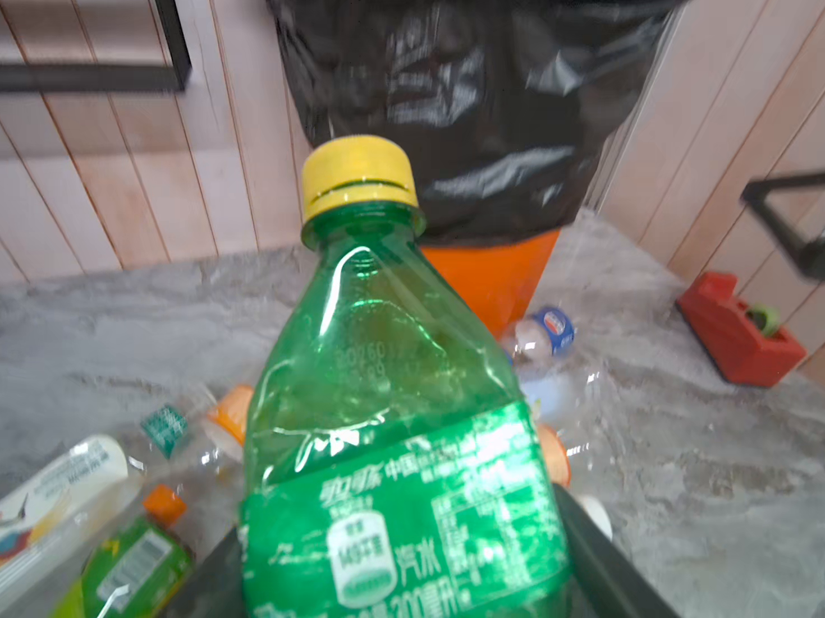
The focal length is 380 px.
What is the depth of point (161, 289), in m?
0.538
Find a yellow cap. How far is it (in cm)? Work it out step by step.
Position in the image: (356, 167)
Opposite edges: (302, 182), (410, 167)
Apparent span = √((410 − 302)² + (182 − 167)²) = 109 px
Physical span ≈ 2.8 cm
Depth = focal length × physical span / apparent span = 380 × 2.8 / 109 = 9.8 cm
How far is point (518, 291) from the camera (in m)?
0.451
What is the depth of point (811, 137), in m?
0.518
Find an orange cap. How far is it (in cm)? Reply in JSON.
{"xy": [165, 504], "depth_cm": 29.9}
